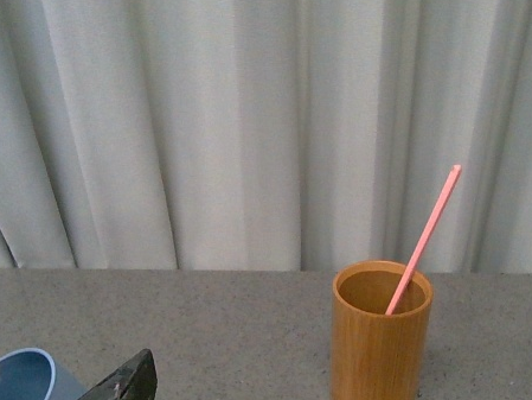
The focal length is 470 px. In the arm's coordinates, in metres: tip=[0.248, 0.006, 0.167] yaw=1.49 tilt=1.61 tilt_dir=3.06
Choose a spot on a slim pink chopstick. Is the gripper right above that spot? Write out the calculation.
Slim pink chopstick: pixel (455, 173)
Going straight down, the gripper lands: below the picture
Offset right in the picture ≈ 0.116 m
Offset up in the picture ≈ 0.298 m
Picture right, in the arm's axes = (cos(yaw), sin(yaw)) = (cos(1.49), sin(1.49)) = (0.081, 0.997)
Picture up, in the arm's axes = (-sin(yaw), cos(yaw)) = (-0.997, 0.081)
Move = offset right * picture right + offset up * picture up = 0.116 * (0.081, 0.997) + 0.298 * (-0.997, 0.081) = (-0.288, 0.140) m
Goal = tip + move = (0.248, 0.006) + (-0.288, 0.140) = (-0.040, 0.146) m
Distance to move = sqrt((-0.288)^2 + 0.140^2) = 0.320 m
Lined up (within 0.02 m)? 0.320 >= 0.02, so no
